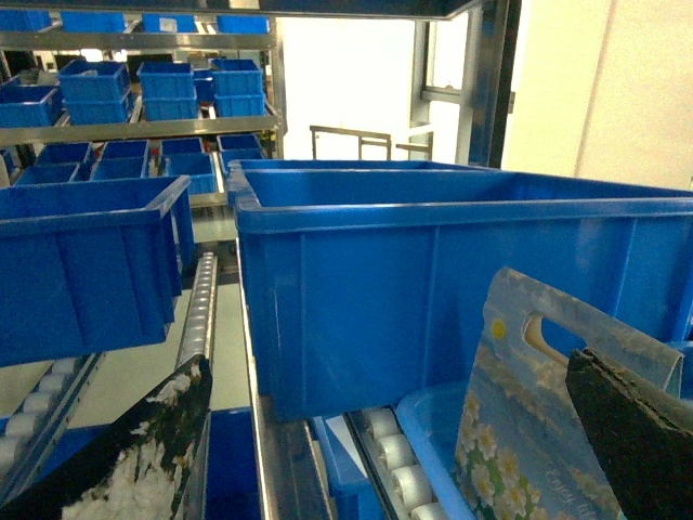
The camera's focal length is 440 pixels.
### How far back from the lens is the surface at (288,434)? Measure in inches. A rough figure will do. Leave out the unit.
13

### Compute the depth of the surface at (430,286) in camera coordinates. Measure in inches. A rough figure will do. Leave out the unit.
13

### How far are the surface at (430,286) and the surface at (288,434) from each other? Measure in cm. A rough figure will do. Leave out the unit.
16

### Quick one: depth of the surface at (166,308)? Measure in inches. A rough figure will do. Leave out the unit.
22

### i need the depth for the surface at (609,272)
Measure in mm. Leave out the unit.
402

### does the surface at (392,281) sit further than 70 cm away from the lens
no

